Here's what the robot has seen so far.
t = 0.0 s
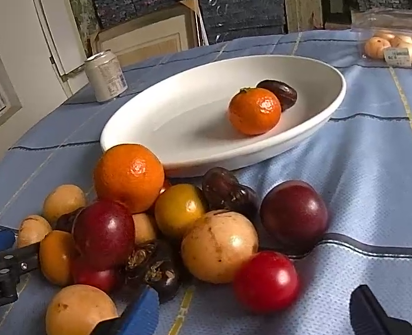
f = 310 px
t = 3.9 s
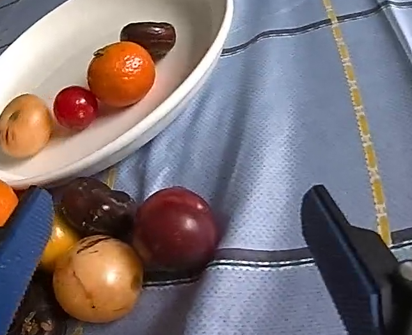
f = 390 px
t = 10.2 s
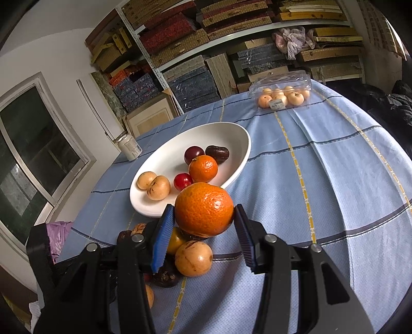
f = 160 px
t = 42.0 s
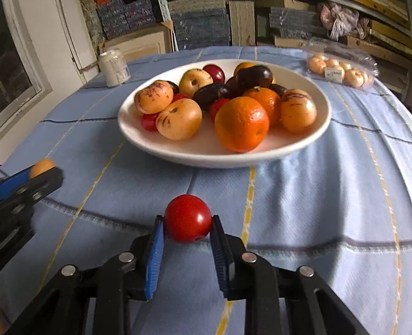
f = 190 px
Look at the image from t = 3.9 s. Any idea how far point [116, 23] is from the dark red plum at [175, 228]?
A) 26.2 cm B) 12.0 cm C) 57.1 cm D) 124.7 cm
A)
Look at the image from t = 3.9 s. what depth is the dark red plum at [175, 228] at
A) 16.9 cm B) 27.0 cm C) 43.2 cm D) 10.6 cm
A)
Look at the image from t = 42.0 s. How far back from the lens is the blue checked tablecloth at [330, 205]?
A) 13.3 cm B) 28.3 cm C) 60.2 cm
A)
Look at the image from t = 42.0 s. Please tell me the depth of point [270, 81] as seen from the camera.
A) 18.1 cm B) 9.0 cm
A)
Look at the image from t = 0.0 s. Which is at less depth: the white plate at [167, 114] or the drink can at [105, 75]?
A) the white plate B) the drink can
A)
